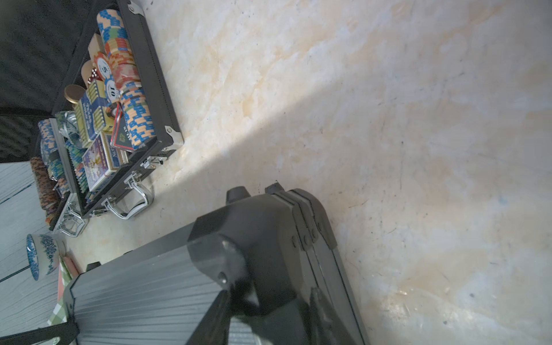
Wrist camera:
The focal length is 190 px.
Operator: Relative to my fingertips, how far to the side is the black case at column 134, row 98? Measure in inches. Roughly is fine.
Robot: About 7 inches to the left, I think.
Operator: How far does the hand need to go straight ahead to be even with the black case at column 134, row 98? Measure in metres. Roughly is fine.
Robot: It's 0.18 metres.
